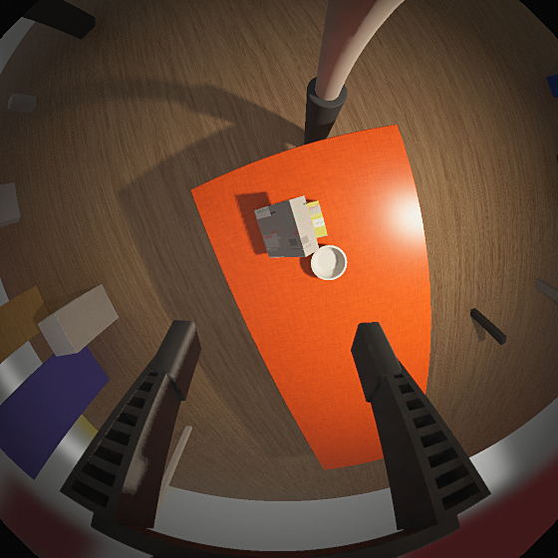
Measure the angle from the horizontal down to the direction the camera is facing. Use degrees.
68 deg
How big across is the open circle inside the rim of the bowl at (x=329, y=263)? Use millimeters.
74 mm
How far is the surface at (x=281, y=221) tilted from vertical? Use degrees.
49 deg
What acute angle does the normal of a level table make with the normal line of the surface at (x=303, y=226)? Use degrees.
48 deg
